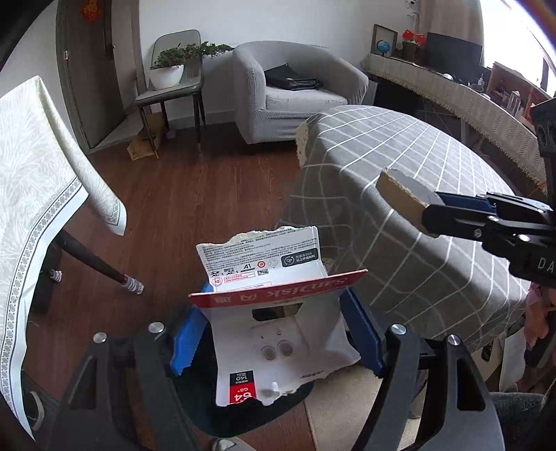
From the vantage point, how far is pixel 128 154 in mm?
1257

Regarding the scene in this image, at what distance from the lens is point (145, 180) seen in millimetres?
1033

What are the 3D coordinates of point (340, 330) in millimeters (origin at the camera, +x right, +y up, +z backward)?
(37, -58, -110)

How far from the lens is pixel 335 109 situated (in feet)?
1.084

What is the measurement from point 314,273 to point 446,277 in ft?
0.400

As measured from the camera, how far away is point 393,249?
0.163 m

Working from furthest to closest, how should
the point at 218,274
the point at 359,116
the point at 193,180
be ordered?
1. the point at 193,180
2. the point at 359,116
3. the point at 218,274

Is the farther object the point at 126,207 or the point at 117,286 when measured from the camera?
the point at 126,207

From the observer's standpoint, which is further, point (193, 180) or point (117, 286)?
point (193, 180)

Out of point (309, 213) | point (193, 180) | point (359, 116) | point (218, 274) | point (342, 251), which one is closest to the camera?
point (218, 274)

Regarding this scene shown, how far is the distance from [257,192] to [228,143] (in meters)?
0.538

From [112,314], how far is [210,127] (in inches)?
56.07

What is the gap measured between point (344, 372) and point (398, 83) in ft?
5.319

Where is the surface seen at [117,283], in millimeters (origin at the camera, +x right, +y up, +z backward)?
(-606, -203, -631)

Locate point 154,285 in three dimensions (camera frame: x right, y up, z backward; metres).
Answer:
(-0.430, -0.195, -0.647)

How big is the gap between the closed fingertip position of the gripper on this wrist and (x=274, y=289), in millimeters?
49

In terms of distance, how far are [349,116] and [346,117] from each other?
15 mm

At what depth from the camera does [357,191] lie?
0.189 metres

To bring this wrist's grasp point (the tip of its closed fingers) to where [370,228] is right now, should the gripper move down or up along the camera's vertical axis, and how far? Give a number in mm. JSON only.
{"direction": "up", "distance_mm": 36}

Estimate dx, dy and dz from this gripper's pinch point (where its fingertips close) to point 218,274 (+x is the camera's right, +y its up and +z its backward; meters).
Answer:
(-0.037, 0.006, -0.002)

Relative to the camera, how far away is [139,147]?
1200 millimetres

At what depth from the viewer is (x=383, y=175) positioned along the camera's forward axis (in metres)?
0.143

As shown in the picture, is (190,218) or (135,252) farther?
(190,218)

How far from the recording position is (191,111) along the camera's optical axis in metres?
1.393

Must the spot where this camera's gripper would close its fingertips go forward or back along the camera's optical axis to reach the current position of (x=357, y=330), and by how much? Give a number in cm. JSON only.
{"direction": "back", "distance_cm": 4.5}

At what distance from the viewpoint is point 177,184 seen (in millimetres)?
1005

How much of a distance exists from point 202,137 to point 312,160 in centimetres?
136.3
